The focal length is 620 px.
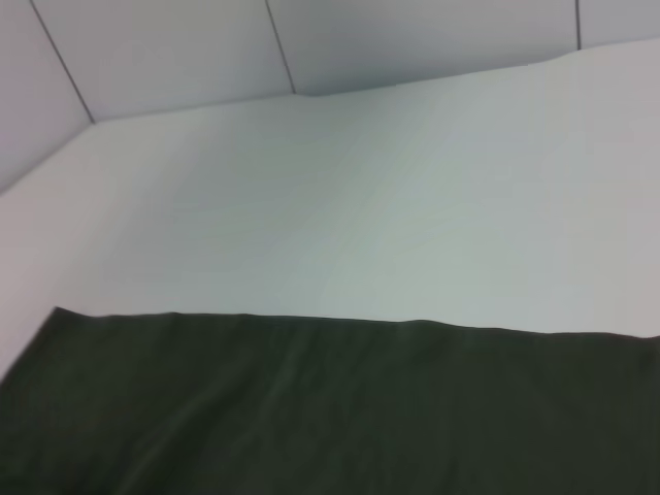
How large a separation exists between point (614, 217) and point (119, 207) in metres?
0.60

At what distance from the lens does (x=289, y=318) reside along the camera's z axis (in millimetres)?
537

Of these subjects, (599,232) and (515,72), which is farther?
(515,72)

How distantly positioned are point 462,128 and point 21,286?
55.2 centimetres

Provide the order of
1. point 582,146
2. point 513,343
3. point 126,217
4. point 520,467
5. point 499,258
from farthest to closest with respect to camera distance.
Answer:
1. point 126,217
2. point 582,146
3. point 499,258
4. point 513,343
5. point 520,467

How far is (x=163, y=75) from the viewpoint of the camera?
106.7 centimetres

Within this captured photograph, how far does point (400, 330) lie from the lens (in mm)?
488

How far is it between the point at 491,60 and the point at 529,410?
653 millimetres

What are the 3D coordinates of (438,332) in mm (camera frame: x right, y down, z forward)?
(78, 63, 475)

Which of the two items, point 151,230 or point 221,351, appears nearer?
point 221,351

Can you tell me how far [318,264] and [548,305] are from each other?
0.720 ft

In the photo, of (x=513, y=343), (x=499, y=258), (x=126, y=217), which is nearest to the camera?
(x=513, y=343)

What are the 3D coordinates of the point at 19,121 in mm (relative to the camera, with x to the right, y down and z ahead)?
(-503, -205, 1003)

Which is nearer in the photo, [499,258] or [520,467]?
[520,467]

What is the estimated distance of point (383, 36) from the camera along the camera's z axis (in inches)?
36.94

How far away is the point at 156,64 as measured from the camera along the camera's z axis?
1055 mm

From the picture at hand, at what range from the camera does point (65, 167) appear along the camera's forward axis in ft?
3.33

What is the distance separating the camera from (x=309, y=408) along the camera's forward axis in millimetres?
443

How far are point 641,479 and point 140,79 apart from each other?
3.222 feet

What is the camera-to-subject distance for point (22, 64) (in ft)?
3.27

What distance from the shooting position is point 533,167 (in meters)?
0.65

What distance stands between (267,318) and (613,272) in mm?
283

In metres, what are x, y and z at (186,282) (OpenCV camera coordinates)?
(-0.152, 0.032, 0.636)
